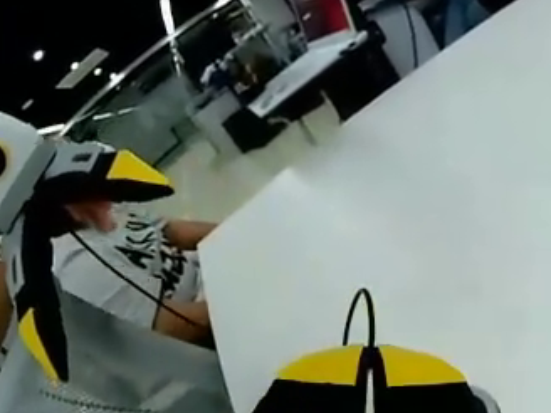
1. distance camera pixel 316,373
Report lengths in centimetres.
It's roughly 8.7 centimetres from the lens.
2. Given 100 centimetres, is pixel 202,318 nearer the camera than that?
yes
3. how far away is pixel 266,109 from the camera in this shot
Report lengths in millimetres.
635 millimetres.
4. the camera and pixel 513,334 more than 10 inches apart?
no
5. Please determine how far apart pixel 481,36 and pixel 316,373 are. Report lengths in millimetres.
734 millimetres
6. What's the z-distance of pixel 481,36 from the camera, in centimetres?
Its depth is about 56.8 centimetres.
